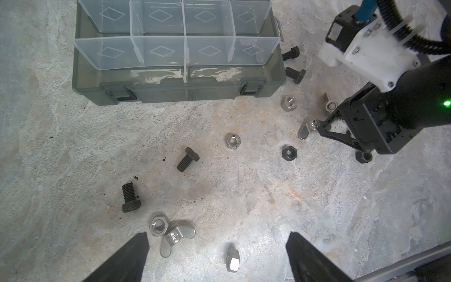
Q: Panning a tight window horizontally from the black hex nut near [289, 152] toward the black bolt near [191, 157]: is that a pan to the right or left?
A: left
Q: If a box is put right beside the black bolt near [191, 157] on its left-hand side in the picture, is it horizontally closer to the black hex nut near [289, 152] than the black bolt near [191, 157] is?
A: no
